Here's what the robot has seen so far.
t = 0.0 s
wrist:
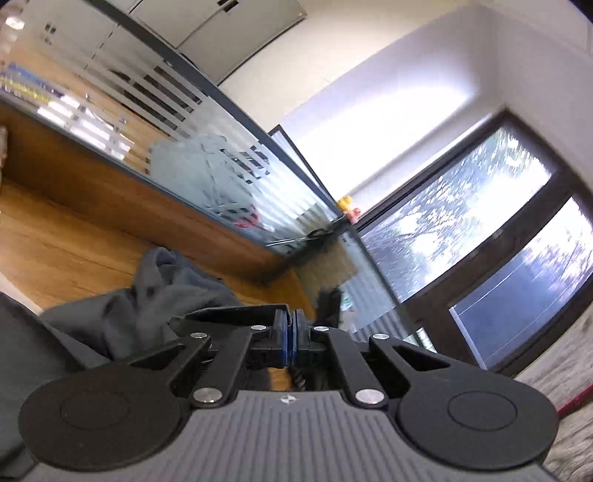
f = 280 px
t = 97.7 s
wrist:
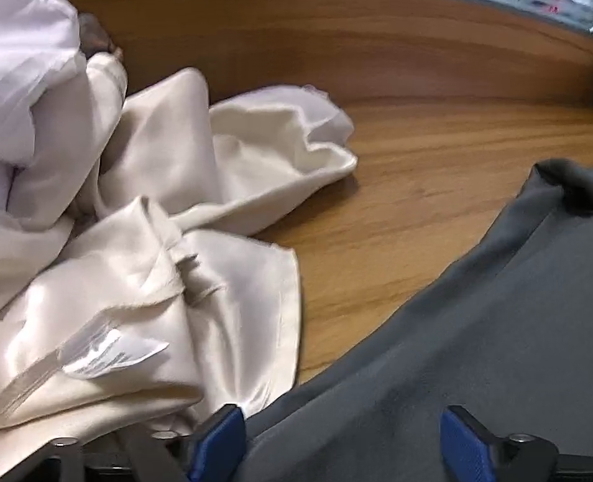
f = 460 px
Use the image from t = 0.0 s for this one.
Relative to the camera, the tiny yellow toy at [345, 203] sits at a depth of 83 cm.
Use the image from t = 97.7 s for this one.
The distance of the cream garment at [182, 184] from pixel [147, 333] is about 11 cm.
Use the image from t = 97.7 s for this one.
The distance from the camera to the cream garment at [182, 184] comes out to 26 cm.
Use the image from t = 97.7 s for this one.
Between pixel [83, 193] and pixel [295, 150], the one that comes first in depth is pixel [83, 193].
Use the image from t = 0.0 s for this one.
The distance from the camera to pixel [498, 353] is 111 cm.
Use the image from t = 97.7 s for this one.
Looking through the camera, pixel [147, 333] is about 17 cm away.
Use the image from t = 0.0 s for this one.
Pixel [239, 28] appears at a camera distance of 170 cm.
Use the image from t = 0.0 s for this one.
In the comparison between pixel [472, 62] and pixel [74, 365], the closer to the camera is pixel [74, 365].
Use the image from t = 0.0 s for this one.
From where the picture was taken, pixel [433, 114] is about 153 cm away.
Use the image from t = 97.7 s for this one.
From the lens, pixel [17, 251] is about 18 cm away.
